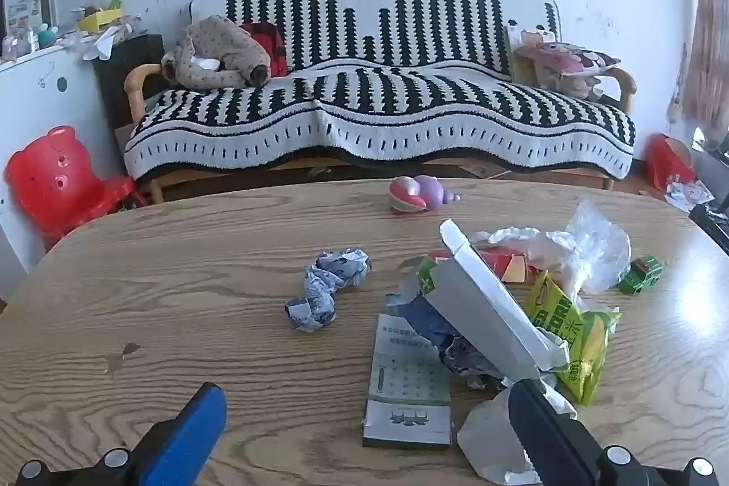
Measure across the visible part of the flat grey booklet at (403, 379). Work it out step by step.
Physical size ≈ 5.6 cm
Edge pixels: (369, 379), (450, 381)
Size in pixels = √((450 - 369)² + (381 - 379)²) = 81 px
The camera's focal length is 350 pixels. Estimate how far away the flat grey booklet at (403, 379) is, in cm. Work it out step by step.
Depth = focal length × physical size / size in pixels = 350 × 5.6 / 81 = 24.2 cm
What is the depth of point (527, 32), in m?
1.05
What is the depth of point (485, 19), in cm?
105.8
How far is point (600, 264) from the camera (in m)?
0.29
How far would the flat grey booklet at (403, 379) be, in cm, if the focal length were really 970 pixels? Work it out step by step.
Depth = focal length × physical size / size in pixels = 970 × 5.6 / 81 = 67.1 cm
